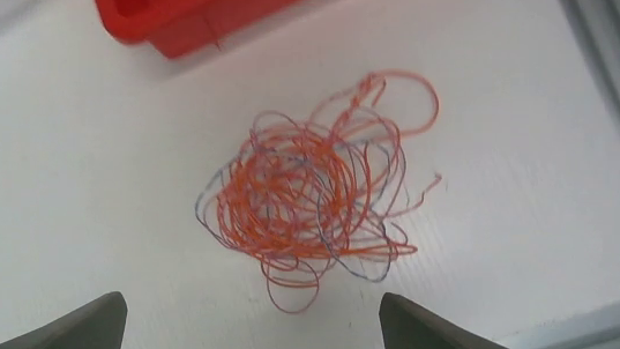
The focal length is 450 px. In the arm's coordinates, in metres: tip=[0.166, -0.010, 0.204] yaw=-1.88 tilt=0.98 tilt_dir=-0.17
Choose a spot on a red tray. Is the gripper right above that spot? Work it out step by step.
Red tray: pixel (178, 7)
Spot straight below the gripper: (307, 283)
Gap right in the image ≈ -0.077 m
Gap up in the image ≈ 0.182 m
Image right, in the arm's axes = (cos(yaw), sin(yaw)) = (cos(-1.88), sin(-1.88)) = (-0.304, -0.953)
Image up, in the arm's axes = (-sin(yaw), cos(yaw)) = (0.953, -0.304)
Move = gap right · image right + gap up · image up = -0.077 · (-0.304, -0.953) + 0.182 · (0.953, -0.304) = (0.197, 0.018) m
Goal = tip + move = (0.166, -0.010) + (0.197, 0.018) = (0.363, 0.008) m
Length of the move = √(0.197² + 0.018²) = 0.198 m
Lined up (within 0.02 m)? 0.198 ≥ 0.02, so no
